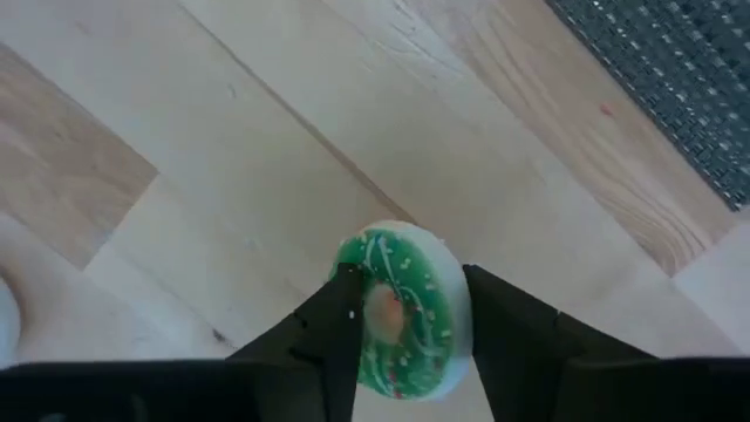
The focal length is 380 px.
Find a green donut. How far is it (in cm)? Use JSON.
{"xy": [415, 358], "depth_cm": 9.3}
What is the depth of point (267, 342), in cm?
6.3
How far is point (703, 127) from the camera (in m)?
0.113
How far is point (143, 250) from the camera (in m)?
0.126
